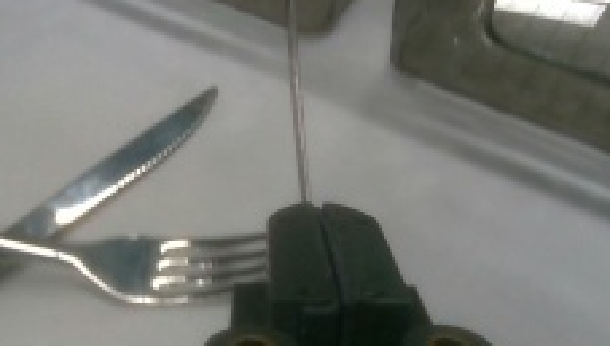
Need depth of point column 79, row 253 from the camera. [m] It's 0.191 meters away.
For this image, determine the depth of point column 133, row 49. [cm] It's roughly 24.8 centimeters from the lens.
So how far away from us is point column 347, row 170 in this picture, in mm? Point column 347, row 170 sits about 209 millimeters away.
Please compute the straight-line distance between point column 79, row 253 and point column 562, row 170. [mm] Best guess: 166 millimeters.
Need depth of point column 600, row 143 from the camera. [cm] It's 20.1 centimeters away.
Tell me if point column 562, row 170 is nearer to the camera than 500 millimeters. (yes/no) yes
